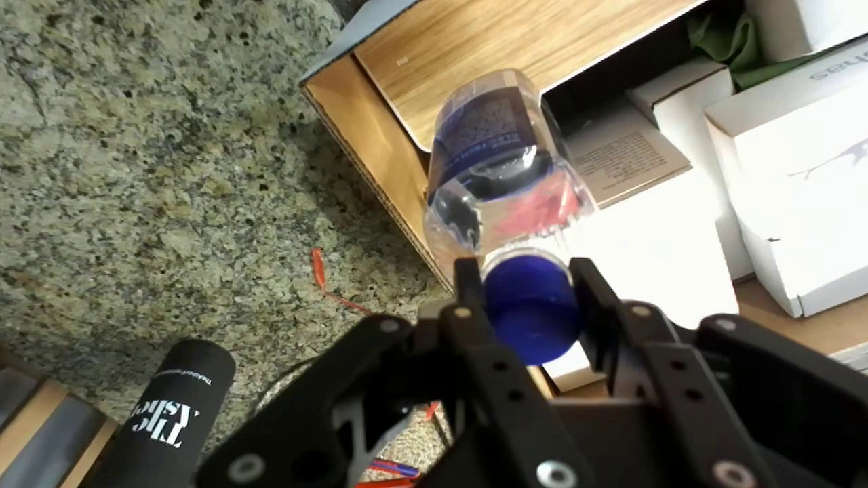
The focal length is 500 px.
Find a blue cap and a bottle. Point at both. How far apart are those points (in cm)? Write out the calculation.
Blue cap: pixel (531, 303), depth ≈ 14.6 cm
Bottle: pixel (510, 200), depth ≈ 17.9 cm
Offset across the image ≈ 3.3 cm
Depth offset = 17.9 - 14.6 = 3.3 cm
Total distance = sqrt(offset across the image^2 + depth offset^2) = sqrt(3.3^2 + 3.3^2) = 4.7 cm
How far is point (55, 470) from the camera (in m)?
1.134
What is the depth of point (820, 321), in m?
0.344
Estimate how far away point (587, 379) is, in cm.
42.3
